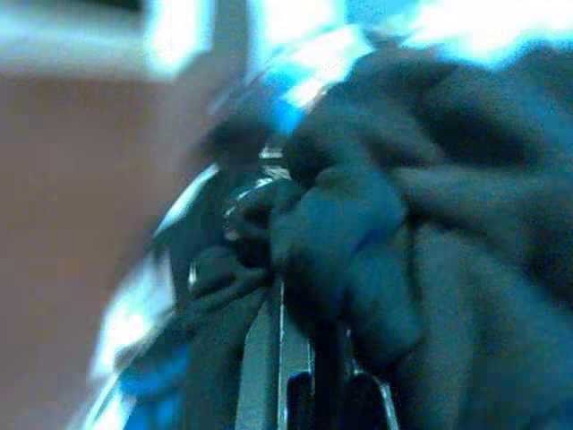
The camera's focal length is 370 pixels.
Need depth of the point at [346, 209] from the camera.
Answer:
Looks like 6.9 centimeters.
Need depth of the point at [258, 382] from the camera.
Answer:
Looks like 6.2 centimeters.
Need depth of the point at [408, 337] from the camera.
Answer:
Looks like 6.4 centimeters.
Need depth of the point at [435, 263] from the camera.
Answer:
Looks like 7.0 centimeters.
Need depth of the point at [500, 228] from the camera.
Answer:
Looks like 6.8 centimeters.
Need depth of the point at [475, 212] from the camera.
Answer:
Looks like 7.1 centimeters.
